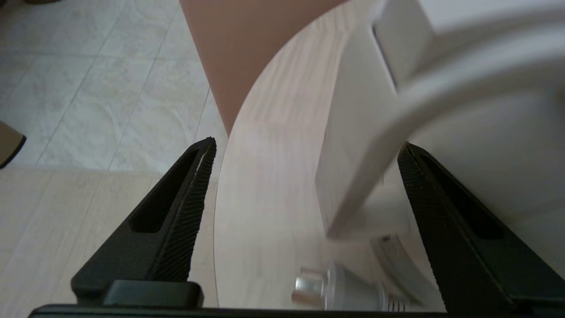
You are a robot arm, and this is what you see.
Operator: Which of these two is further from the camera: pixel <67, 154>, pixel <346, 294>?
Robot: pixel <67, 154>
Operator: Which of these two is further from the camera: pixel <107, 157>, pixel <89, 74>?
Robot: pixel <89, 74>
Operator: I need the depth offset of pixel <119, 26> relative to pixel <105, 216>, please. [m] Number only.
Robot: 0.513
